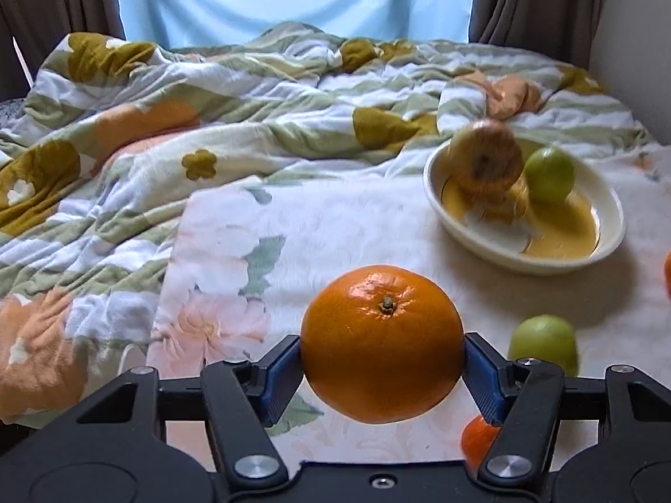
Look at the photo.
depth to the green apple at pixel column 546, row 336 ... 24.8 centimetres
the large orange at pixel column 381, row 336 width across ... 4.9 centimetres
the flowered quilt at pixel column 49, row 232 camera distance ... 60.7 centimetres
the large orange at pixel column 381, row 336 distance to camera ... 11.6 centimetres
